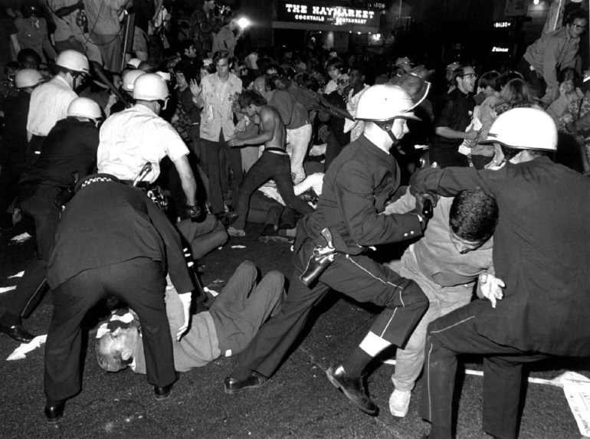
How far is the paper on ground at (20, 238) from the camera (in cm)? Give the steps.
Opposite edges: (10, 241), (30, 234)
Physical span ≈ 29.4 cm
Span in pixels = √((30 - 10)² + (241 - 234)²) = 21 px
Focal length ≈ 440 px
Distance from the camera = focal length × physical span / span in pixels = 440 × 29.4 / 21 = 616.0 cm
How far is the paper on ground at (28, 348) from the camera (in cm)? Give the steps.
Opposite edges: (9, 361), (45, 334)
Physical span ≈ 39.8 cm
Span in pixels = √((45 - 9)² + (361 - 334)²) = 45 px
Distance from the camera = focal length × physical span / span in pixels = 440 × 39.8 / 45 = 389.2 cm
